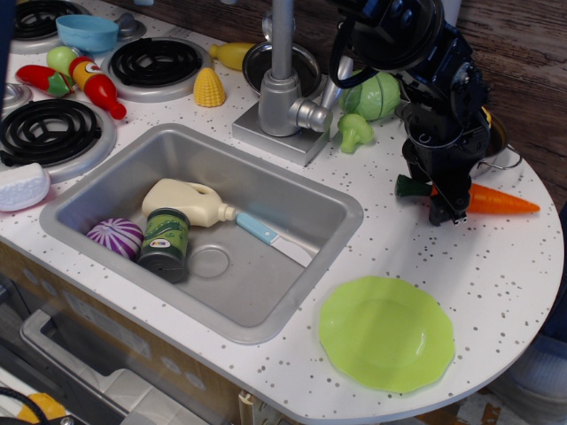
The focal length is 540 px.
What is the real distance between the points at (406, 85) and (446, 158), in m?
0.08
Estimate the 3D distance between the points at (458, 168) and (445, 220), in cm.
6.2
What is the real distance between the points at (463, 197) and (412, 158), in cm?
7.3
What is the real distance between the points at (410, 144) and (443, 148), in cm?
7.6
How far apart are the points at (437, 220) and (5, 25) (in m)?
0.39
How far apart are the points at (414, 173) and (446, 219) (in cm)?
5.3
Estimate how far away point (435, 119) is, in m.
0.38
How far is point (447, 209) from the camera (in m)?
0.44
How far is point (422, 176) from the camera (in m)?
0.51
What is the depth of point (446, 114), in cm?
36.8
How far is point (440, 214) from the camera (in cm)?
44.6
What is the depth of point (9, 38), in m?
0.13
